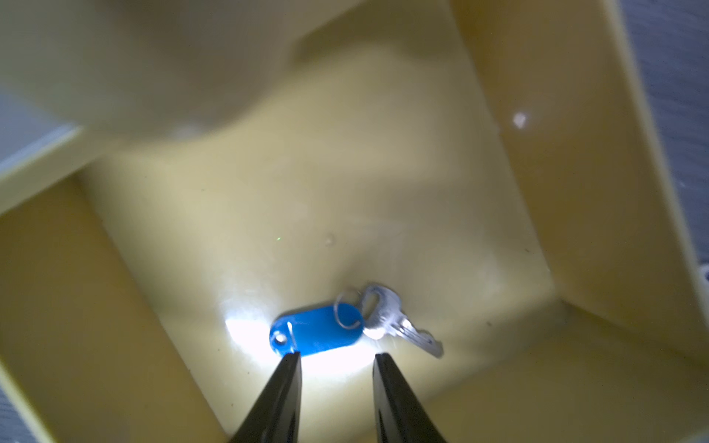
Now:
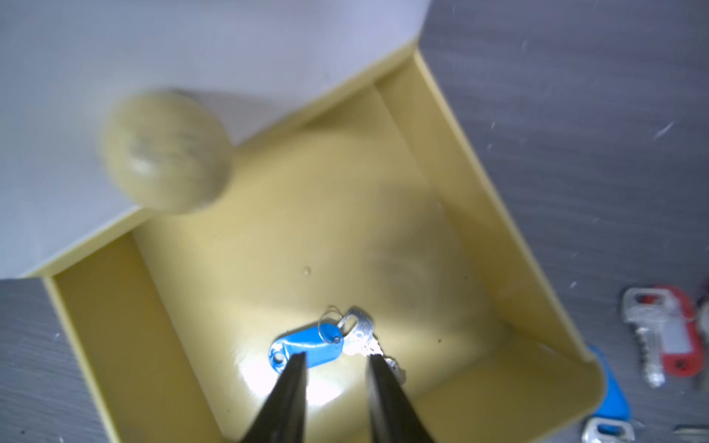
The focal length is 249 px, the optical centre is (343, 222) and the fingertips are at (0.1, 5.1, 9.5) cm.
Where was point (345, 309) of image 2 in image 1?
[366, 285]
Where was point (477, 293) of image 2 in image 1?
[533, 267]
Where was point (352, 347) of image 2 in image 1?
[376, 327]
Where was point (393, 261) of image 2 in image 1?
[440, 230]
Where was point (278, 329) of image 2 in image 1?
[284, 306]
